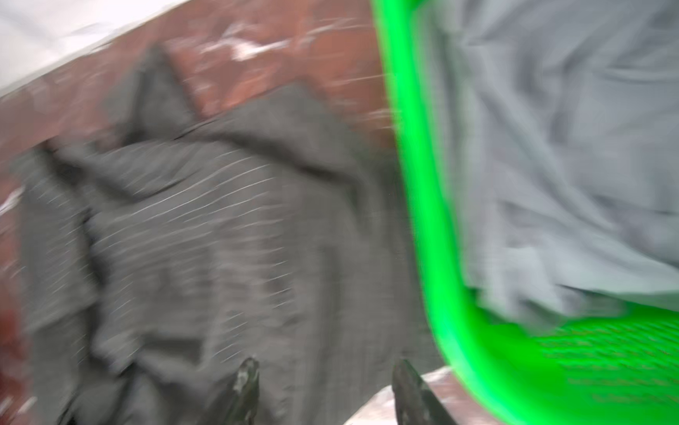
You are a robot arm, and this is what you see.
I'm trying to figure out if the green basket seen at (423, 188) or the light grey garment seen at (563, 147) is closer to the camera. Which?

the green basket

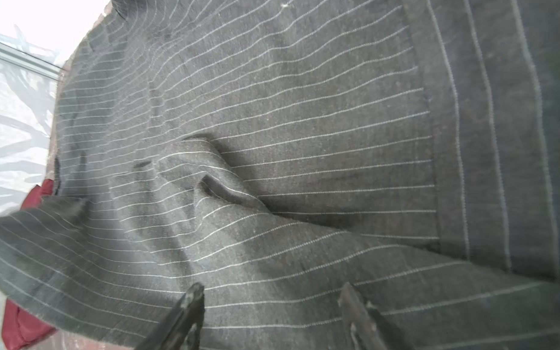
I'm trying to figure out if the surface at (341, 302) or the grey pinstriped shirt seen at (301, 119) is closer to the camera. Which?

the surface at (341, 302)

